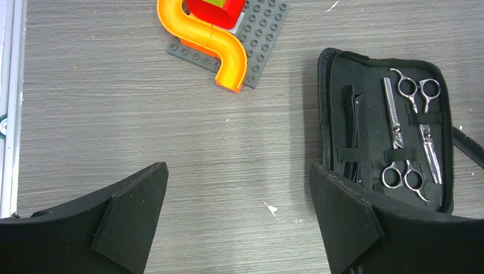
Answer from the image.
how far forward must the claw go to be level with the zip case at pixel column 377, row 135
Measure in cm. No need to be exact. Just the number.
12
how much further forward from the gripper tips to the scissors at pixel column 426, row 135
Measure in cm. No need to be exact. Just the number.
12
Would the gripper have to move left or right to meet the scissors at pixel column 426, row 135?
right
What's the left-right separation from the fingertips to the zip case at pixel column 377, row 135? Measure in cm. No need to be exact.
18 right
